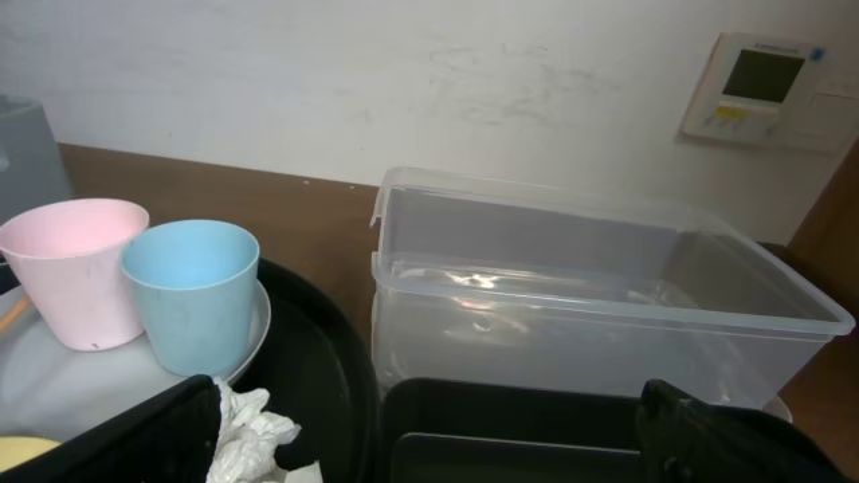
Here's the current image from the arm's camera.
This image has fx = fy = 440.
From the tips of the fingers, how far forward along the approach axis is the blue cup at (192, 259) in mm? A rough figure will do. Reply in plain English. -> The forward offset of the blue cup at (192, 259) from the gripper's fingertips along the gripper's axis is 193mm.
Does the end effector need a leftward or rightward shift to align with the pink cup at (63, 240)? Reply in plain English. -> The lateral correction needed for the pink cup at (63, 240) is to the left.
Left of the end effector or right of it, where's the blue cup at (192, 259)? Reply in plain English. -> The blue cup at (192, 259) lies to the gripper's left.
